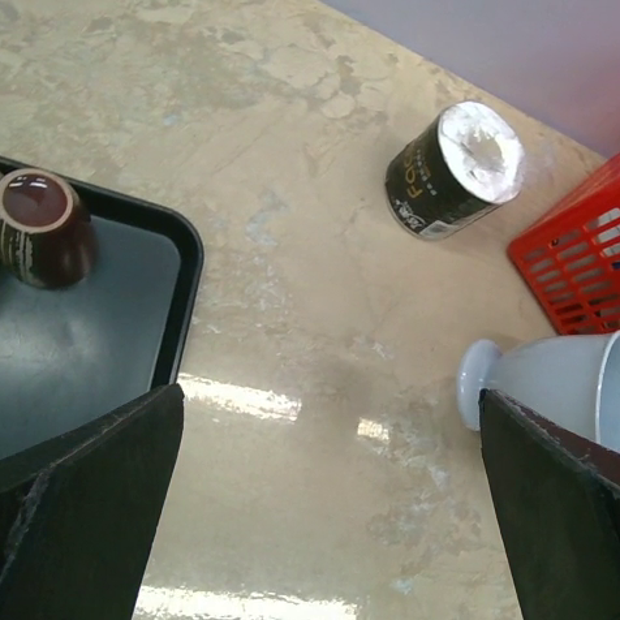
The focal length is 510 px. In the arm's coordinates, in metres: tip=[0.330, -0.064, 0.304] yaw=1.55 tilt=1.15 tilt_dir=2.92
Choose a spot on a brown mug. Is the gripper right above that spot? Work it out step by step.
Brown mug: pixel (41, 222)
Where the gripper would land: (190, 433)
Error right in the picture ≈ -0.111 m
Error up in the picture ≈ 0.119 m
Picture right, in the arm's axes = (cos(yaw), sin(yaw)) = (cos(1.55), sin(1.55)) = (0.021, 1.000)
Picture up, in the arm's axes = (-sin(yaw), cos(yaw)) = (-1.000, 0.021)
Move = error right × picture right + error up × picture up = -0.111 × (0.021, 1.000) + 0.119 × (-1.000, 0.021) = (-0.121, -0.109) m
Goal = tip + move = (0.330, -0.064) + (-0.121, -0.109) = (0.209, -0.173) m
Length of the move = √((-0.121)² + (-0.109)²) = 0.163 m
Lined up (within 0.02 m)? 0.163 ≥ 0.02, so no
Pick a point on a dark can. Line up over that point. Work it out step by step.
Dark can: pixel (460, 169)
Where the gripper would land: (190, 433)
Error right in the picture ≈ 0.190 m
Error up in the picture ≈ 0.222 m
Picture right, in the arm's axes = (cos(yaw), sin(yaw)) = (cos(1.55), sin(1.55)) = (0.021, 1.000)
Picture up, in the arm's axes = (-sin(yaw), cos(yaw)) = (-1.000, 0.021)
Move = error right × picture right + error up × picture up = 0.190 × (0.021, 1.000) + 0.222 × (-1.000, 0.021) = (-0.218, 0.195) m
Goal = tip + move = (0.330, -0.064) + (-0.218, 0.195) = (0.112, 0.131) m
Length of the move = √((-0.218)² + 0.195²) = 0.292 m
Lined up already (within 0.02 m)? 0.292 ≥ 0.02, so no
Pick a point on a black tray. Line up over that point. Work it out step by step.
Black tray: pixel (43, 361)
Where the gripper would land: (190, 433)
Error right in the picture ≈ -0.108 m
Error up in the picture ≈ 0.048 m
Picture right, in the arm's axes = (cos(yaw), sin(yaw)) = (cos(1.55), sin(1.55)) = (0.021, 1.000)
Picture up, in the arm's axes = (-sin(yaw), cos(yaw)) = (-1.000, 0.021)
Move = error right × picture right + error up × picture up = -0.108 × (0.021, 1.000) + 0.048 × (-1.000, 0.021) = (-0.050, -0.107) m
Goal = tip + move = (0.330, -0.064) + (-0.050, -0.107) = (0.280, -0.171) m
Length of the move = √((-0.050)² + (-0.107)²) = 0.118 m
Lined up already (within 0.02 m)? 0.118 ≥ 0.02, so no
